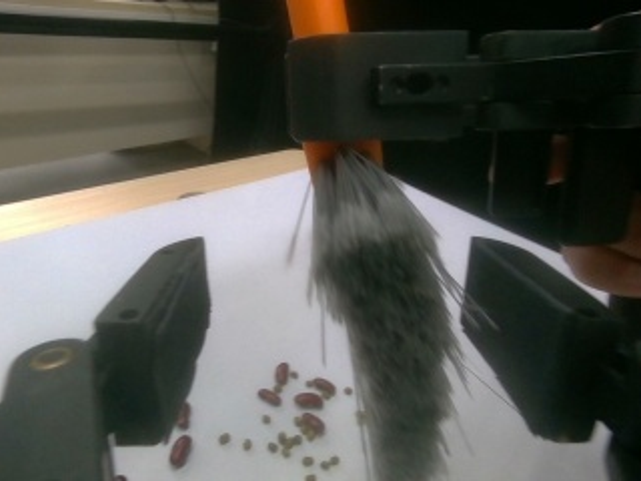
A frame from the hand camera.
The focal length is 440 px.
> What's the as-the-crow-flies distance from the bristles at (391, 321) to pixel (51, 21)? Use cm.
112.9 cm.
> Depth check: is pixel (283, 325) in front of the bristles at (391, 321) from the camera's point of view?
Nope.
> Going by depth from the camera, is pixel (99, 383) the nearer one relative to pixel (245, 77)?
Yep.
